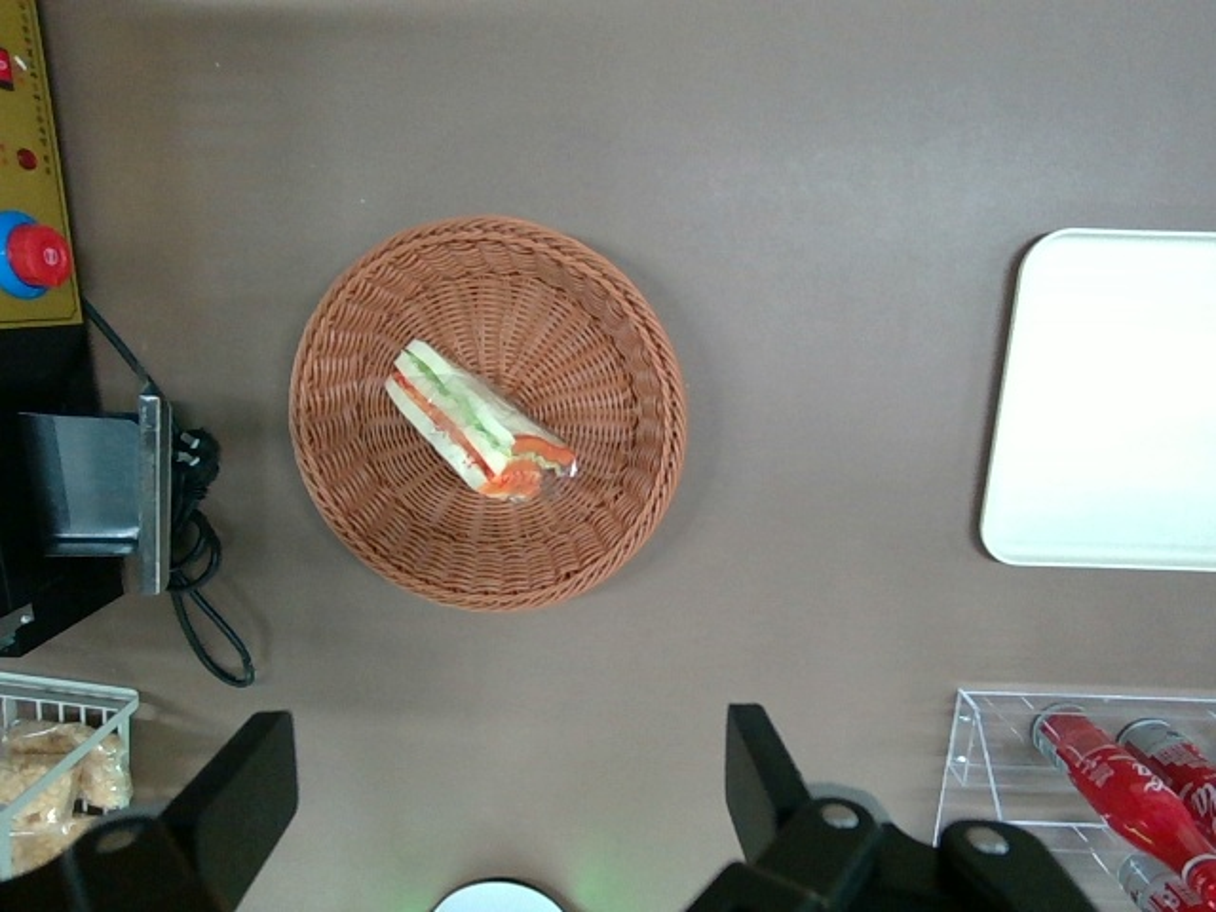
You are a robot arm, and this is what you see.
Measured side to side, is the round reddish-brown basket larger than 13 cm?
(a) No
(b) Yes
b
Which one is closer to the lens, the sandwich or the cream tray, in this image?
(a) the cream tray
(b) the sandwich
b
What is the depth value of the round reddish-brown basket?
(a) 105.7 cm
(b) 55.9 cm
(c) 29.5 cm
b
